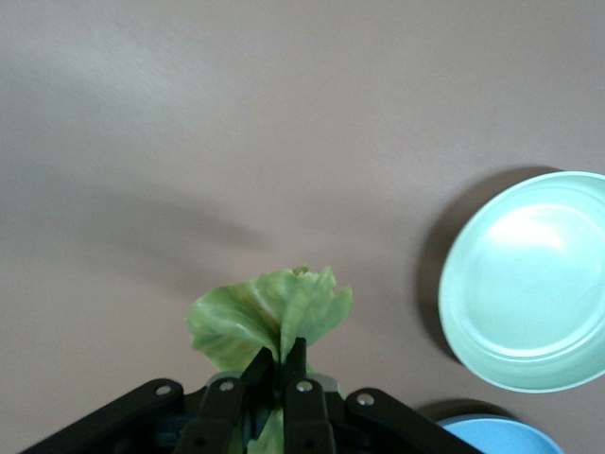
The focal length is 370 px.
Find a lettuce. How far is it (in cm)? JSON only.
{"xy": [271, 309], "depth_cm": 14.6}
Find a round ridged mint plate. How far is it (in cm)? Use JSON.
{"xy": [522, 288], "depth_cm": 32.6}
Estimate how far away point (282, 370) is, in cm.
14.3
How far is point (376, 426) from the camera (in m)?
0.101
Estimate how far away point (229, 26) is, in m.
0.280
